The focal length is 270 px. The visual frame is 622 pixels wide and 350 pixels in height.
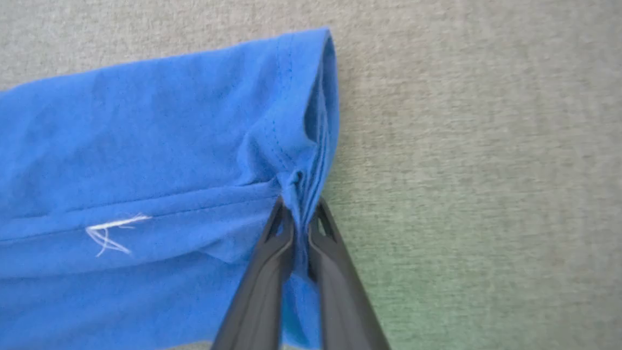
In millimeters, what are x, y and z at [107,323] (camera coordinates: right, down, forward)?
(-80, 59, 101)

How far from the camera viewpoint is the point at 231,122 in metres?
0.101

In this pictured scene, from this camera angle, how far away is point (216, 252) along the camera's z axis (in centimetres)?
9.7

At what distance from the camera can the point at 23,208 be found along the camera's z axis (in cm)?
10.1

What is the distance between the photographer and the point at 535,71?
4.36 inches

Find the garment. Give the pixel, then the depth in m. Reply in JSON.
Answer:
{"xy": [145, 151], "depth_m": 0.101}

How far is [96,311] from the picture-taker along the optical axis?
100 mm

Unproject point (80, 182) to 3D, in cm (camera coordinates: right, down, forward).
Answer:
(-9.2, 0.3, 10.1)

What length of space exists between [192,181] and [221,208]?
16mm

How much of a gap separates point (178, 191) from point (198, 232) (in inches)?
0.73

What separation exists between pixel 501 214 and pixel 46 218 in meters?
0.179

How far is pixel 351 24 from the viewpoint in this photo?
116mm

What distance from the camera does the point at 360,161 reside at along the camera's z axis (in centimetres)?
10.8

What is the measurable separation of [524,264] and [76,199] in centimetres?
17.7

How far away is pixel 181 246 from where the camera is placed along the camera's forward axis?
3.78 inches
